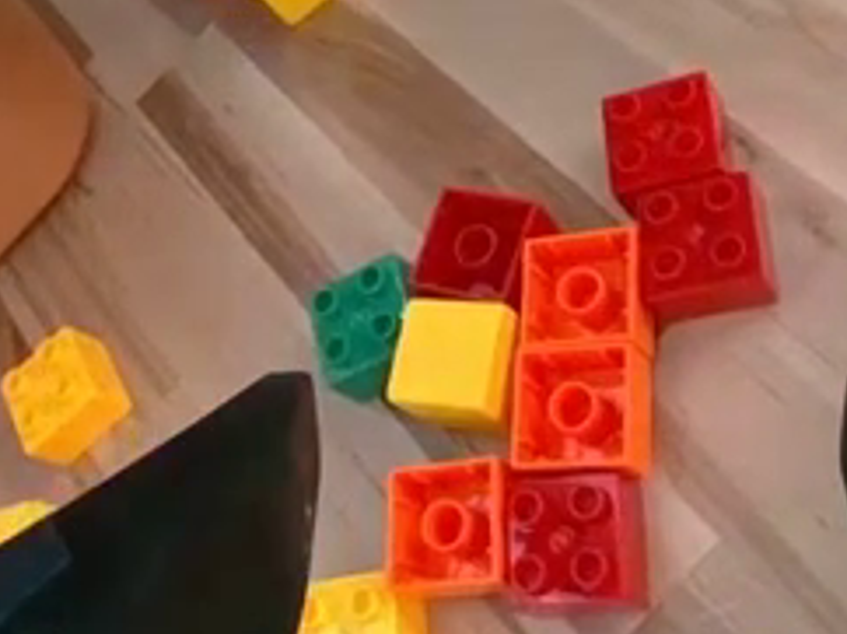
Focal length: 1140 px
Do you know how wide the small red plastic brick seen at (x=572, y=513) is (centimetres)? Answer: 3
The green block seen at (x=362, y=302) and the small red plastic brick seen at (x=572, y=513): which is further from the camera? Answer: green block
